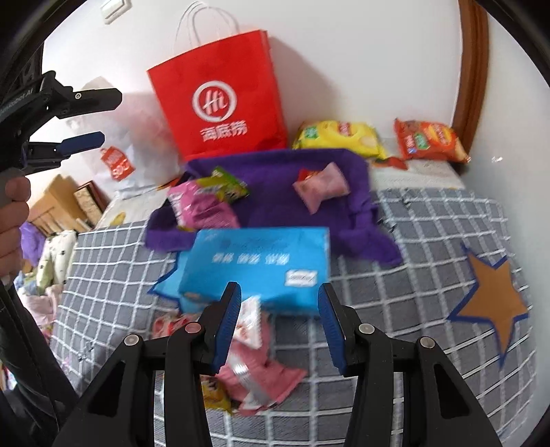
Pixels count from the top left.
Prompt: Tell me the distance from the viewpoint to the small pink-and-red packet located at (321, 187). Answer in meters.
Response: 0.303 m

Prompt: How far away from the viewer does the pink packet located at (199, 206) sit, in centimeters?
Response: 27.3 cm

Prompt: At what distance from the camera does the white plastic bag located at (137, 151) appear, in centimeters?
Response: 35.6 cm

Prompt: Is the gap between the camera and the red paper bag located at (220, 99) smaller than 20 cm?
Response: nope

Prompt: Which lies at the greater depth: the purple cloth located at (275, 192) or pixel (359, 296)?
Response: the purple cloth located at (275, 192)

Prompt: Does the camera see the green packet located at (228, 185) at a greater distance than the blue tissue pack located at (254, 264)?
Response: yep

